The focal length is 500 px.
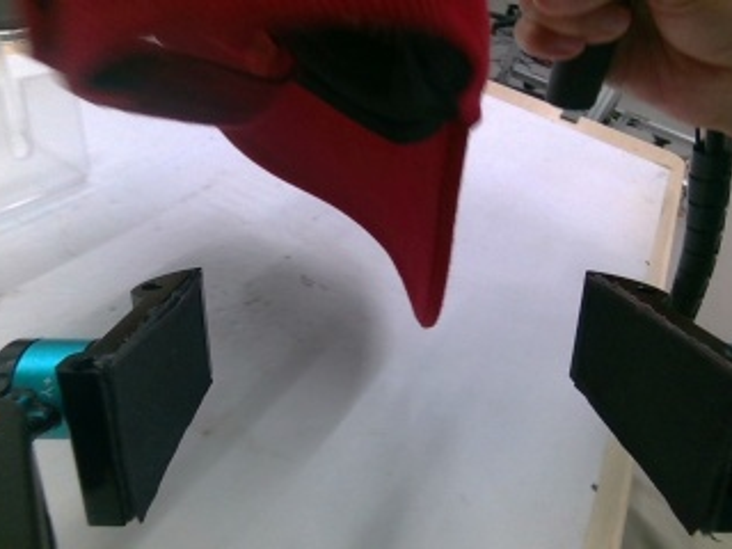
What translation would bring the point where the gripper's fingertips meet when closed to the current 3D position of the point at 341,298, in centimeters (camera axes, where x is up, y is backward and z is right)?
(-0.5, -15.0, -1.7)

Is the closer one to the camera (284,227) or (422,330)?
(422,330)

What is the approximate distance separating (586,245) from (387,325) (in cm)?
18.1

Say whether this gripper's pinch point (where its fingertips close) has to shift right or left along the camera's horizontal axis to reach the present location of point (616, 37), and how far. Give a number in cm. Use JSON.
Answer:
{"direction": "right", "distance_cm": 9.9}

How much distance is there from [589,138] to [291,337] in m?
0.411

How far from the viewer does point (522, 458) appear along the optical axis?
0.215 m

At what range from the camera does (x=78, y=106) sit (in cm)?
26.3

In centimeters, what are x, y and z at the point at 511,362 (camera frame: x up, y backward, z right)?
(-4.5, -25.6, 7.4)

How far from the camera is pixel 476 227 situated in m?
0.343

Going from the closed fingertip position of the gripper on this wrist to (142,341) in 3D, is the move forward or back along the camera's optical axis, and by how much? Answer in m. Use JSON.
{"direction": "back", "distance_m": 0.038}

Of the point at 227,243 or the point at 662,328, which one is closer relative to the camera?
the point at 662,328

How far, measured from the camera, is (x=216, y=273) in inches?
10.12

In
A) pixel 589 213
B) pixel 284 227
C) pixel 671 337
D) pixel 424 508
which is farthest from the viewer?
pixel 589 213

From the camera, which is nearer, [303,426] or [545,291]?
[303,426]

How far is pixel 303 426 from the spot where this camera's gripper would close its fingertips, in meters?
0.110

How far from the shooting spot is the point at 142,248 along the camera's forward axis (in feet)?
0.853

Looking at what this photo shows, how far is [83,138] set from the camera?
0.276 meters

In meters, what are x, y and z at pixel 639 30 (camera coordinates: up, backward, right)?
(0.103, -0.215, 0.116)

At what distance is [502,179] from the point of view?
403 millimetres

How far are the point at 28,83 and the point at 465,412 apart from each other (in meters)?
0.263

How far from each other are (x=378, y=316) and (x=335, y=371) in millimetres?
44

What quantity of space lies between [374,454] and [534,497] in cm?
6.7

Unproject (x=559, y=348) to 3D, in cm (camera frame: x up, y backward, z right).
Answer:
(-4.0, -27.2, 10.4)

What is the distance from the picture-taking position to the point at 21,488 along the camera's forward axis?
0.048 metres

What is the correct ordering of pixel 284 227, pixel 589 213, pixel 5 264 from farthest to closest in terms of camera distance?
pixel 589 213, pixel 284 227, pixel 5 264

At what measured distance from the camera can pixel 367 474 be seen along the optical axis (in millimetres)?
194

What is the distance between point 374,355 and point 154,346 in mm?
167
